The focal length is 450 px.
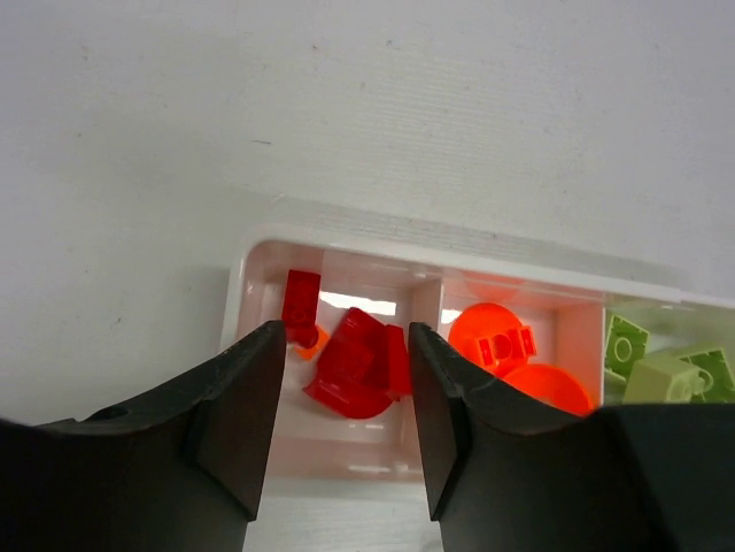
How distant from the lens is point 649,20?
31.1 centimetres

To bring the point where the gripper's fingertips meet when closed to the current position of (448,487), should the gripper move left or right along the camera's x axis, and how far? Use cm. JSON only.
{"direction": "right", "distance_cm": 2.1}

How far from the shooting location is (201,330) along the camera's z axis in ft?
0.722

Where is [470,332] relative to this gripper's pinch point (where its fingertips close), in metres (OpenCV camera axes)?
(0.058, 0.010, 0.085)

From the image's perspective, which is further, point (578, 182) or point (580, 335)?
point (578, 182)

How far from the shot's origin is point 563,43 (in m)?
0.292

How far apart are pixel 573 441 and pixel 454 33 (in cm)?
28.9

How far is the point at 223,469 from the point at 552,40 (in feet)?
1.041

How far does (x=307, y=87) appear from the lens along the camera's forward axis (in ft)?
0.818

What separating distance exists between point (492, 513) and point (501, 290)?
16.2 cm

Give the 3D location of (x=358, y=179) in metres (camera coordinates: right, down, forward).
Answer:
(-0.006, -0.057, 0.248)

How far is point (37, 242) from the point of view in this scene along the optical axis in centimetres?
21.0

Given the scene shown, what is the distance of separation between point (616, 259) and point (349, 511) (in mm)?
215

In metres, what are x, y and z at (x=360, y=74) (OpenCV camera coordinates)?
(-0.006, -0.120, 0.257)

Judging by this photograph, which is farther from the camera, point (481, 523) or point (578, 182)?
point (578, 182)

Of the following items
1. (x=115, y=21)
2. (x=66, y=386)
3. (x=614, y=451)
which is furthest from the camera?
(x=115, y=21)

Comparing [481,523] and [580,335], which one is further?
[580,335]

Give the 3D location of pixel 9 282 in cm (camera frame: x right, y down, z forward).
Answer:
(-16.6, 0.0, 20.5)

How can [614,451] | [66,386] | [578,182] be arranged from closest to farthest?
[614,451]
[66,386]
[578,182]

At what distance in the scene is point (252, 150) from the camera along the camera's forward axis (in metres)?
0.238

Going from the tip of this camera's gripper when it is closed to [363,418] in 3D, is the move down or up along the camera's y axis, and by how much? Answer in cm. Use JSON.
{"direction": "down", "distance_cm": 4.6}

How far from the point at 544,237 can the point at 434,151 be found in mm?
84

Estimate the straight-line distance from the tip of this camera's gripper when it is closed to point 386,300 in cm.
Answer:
8.9

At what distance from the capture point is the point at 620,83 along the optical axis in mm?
298

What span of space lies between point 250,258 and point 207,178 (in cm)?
8.2

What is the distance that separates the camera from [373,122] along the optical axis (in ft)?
0.836

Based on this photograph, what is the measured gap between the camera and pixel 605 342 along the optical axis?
231mm
